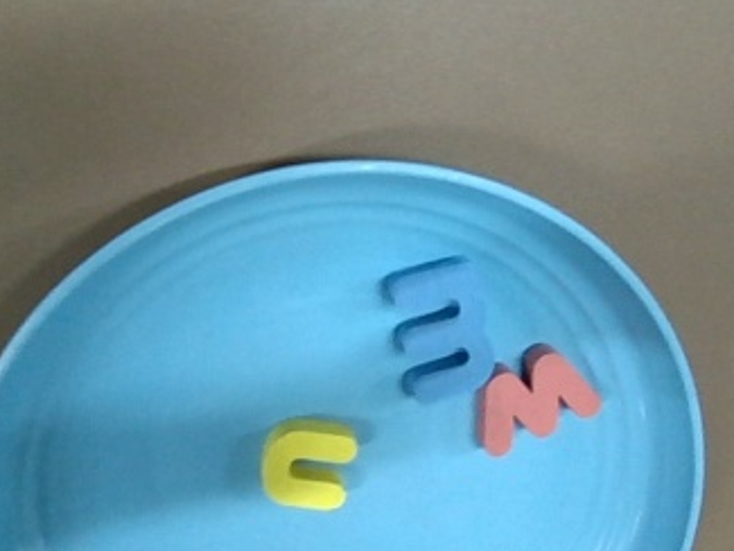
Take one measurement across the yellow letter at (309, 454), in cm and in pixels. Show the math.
Actual size ≈ 2.5 cm
Edges: (303, 509), (314, 419)
Apparent size = √((314 - 303)² + (509 - 419)²) = 91 px
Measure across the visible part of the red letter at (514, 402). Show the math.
Actual size ≈ 3.1 cm
Edges: (476, 420), (579, 373)
Apparent size = √((579 - 476)² + (420 - 373)²) = 113 px
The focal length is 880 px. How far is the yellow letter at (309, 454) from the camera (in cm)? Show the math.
Depth = focal length · actual size / apparent size = 880 · 2.5 / 91 = 24.2 cm
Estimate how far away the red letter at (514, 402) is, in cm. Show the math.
Depth = focal length · actual size / apparent size = 880 · 3.1 / 113 = 24.1 cm
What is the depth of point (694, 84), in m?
0.23
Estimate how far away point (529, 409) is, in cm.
24.2
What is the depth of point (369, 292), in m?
0.23
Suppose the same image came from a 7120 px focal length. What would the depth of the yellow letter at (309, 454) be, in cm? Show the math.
Depth = focal length · actual size / apparent size = 7120 · 2.5 / 91 = 195.6 cm
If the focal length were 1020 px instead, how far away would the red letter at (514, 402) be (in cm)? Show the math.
Depth = focal length · actual size / apparent size = 1020 · 3.1 / 113 = 28.0 cm
